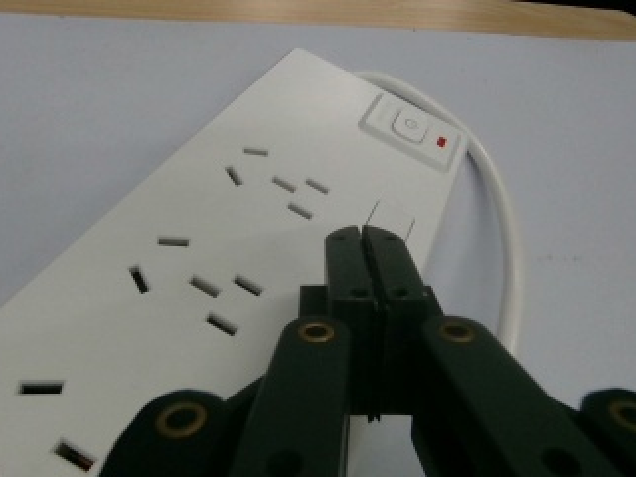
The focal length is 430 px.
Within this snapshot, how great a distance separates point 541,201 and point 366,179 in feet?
0.36

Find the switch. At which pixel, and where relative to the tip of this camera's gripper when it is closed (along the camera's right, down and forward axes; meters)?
[412, 134], offset (0.027, -0.048, 0.053)

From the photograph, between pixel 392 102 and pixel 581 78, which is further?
pixel 581 78

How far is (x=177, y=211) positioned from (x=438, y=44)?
0.23 meters

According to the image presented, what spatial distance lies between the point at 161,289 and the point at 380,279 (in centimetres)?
5.6

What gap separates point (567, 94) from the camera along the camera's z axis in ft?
0.94

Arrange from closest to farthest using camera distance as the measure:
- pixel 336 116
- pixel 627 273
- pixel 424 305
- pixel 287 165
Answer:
1. pixel 424 305
2. pixel 287 165
3. pixel 336 116
4. pixel 627 273

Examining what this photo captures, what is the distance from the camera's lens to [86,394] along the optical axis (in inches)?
3.48

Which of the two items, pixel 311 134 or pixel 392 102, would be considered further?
pixel 392 102

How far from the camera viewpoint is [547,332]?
16.4 cm

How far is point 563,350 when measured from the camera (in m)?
0.16

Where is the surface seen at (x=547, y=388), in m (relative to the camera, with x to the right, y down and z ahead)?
(0.079, 0.052, 0.148)

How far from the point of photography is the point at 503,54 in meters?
0.29

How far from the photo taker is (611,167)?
247 millimetres

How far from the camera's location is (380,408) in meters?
0.08

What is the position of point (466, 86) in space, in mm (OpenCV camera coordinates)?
(88, -90, 255)

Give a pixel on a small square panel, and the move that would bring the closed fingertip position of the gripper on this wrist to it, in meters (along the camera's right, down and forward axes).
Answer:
[392,217], offset (0.015, -0.014, 0.027)

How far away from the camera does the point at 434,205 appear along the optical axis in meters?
0.15
